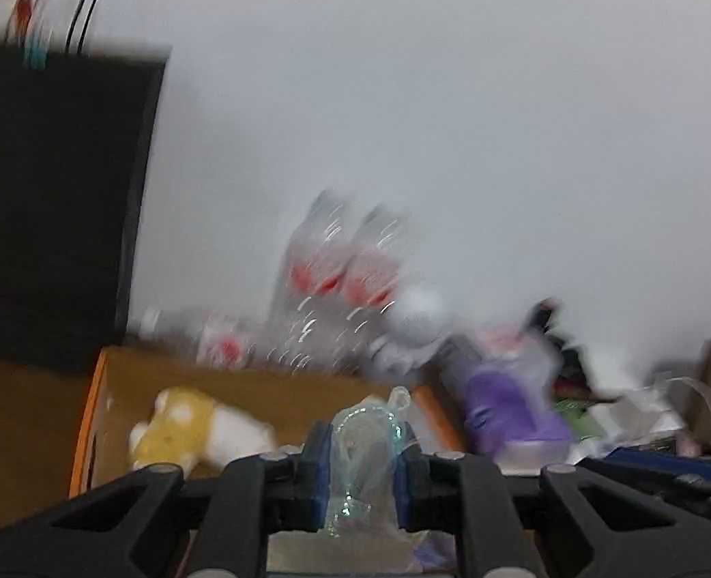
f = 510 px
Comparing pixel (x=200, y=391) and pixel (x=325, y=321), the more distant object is pixel (x=325, y=321).
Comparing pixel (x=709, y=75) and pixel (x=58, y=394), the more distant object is pixel (x=709, y=75).
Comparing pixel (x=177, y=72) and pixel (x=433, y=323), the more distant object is pixel (x=433, y=323).
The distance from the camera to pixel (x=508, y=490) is 8.5 cm.
